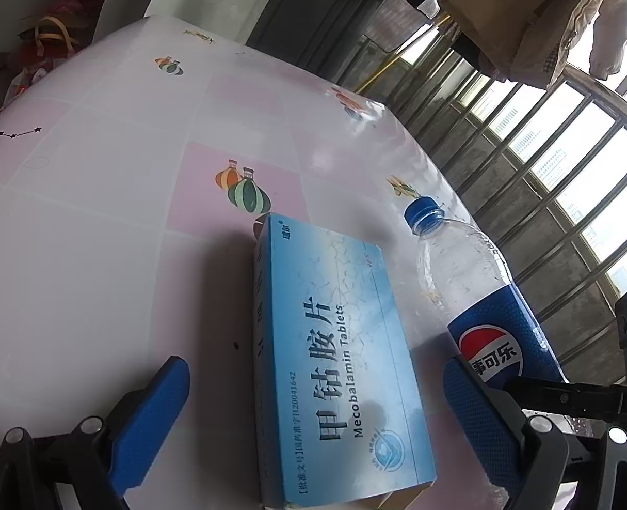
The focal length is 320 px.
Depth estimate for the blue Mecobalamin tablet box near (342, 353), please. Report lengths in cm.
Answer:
12.3 centimeters
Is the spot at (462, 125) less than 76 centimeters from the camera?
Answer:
no
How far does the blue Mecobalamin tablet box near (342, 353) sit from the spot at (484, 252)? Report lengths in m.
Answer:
0.137 meters
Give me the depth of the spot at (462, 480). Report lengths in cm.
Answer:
13.9 centimeters
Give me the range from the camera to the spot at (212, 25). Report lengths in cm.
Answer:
67.5 centimeters
